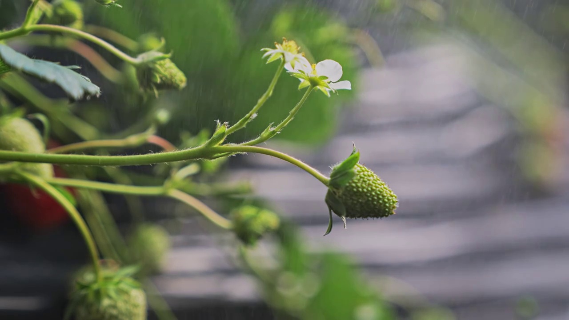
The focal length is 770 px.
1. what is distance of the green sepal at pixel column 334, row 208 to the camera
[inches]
9.1in
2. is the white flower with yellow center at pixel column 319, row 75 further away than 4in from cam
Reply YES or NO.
YES
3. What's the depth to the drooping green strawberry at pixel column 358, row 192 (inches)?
9.1in
